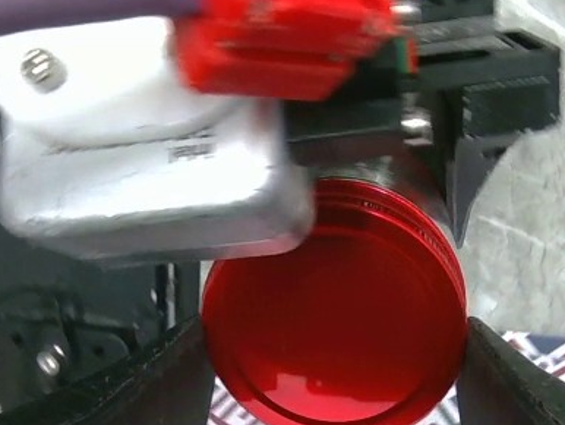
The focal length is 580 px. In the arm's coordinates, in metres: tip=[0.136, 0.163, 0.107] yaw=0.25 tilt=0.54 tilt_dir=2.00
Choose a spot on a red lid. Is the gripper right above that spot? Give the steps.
Red lid: at (337, 334)
Going straight down, the gripper lands at: (333, 329)
Error right in the picture ≈ 0.003 m
Error up in the picture ≈ 0.005 m
Picture right, in the arm's axes = (cos(yaw), sin(yaw)) = (cos(0.25), sin(0.25)) = (0.969, 0.247)
Picture up, in the arm's axes = (-sin(yaw), cos(yaw)) = (-0.247, 0.969)
Move = error right × picture right + error up × picture up = 0.003 × (0.969, 0.247) + 0.005 × (-0.247, 0.969) = (0.002, 0.006) m
Goal = tip + move = (0.136, 0.163) + (0.002, 0.006) = (0.138, 0.169) m
Distance to move = √(0.002² + 0.006²) = 0.006 m
Lined up (within 0.02 m)? 0.006 < 0.02, so yes
